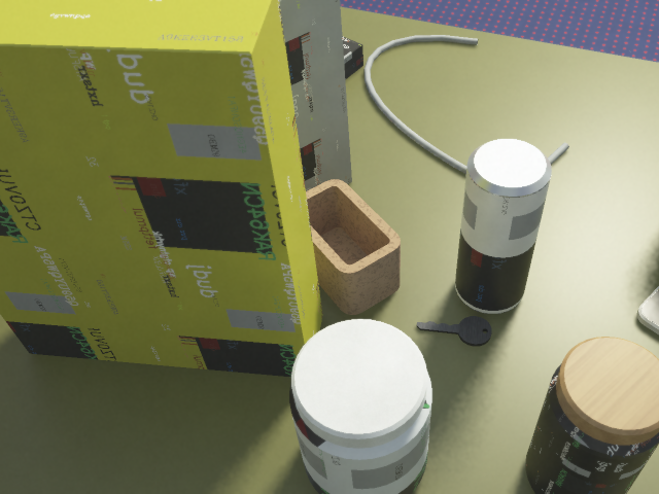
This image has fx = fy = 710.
- Along the viewing direction, how far away is the can at [499, 223] (meters)? Digits only.
= 0.453
- Along the viewing direction, how far away is the jar at [361, 409] (meters)? Digits only.
= 0.374
- Along the viewing direction, how far away is the spot at pixel [245, 26] (meters)? Digits only.
= 0.314
- Along the viewing direction, how far away is the key at [463, 329] (meters)? Digits only.
= 0.522
- Along the viewing direction, how far away is the spot at pixel [548, 98] (meters)? Digits only.
= 0.692
- Along the viewing direction, how far away is the spot at pixel [379, 293] (meters)? Digits only.
= 0.540
- What's the z-distance of the spot at pixel [385, 112] from the camera (meters)? Digits only.
= 0.687
- So how far away from us is the spot at pixel [311, 406] in this picture (meters)? Digits only.
= 0.378
